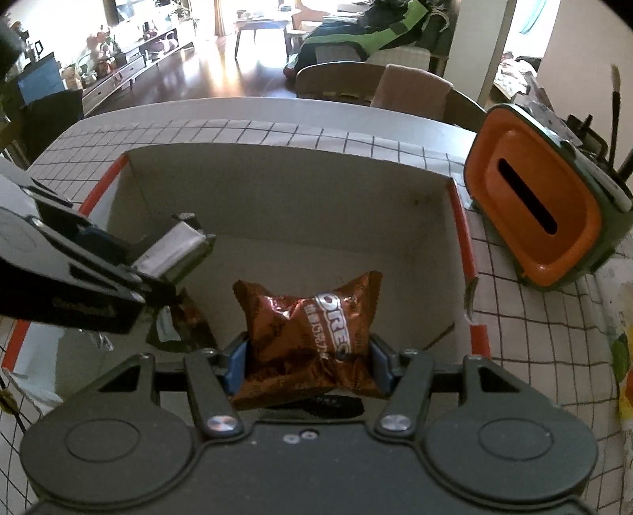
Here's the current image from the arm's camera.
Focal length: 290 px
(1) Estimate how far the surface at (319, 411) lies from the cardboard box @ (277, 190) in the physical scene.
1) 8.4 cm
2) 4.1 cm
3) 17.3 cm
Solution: 3)
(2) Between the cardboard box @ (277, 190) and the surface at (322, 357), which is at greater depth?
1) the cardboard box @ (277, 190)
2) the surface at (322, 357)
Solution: 1)
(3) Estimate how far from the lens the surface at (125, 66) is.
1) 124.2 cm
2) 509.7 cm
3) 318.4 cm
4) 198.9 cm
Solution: 4)
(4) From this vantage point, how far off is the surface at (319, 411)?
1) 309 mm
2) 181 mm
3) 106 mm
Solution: 2)
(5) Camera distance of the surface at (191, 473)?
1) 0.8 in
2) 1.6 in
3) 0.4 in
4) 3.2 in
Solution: 2)
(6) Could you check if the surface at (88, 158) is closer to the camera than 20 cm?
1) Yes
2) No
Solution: 2)
